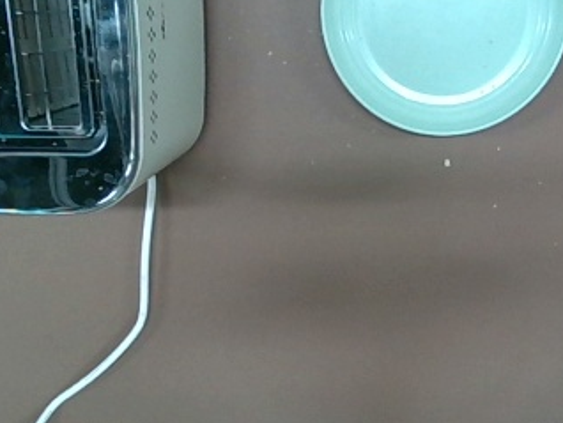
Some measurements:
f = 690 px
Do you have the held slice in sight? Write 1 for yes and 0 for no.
0
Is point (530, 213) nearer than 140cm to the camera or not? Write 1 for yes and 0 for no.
1
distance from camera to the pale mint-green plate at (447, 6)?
Around 54.2cm.
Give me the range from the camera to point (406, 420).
Around 66.6cm.
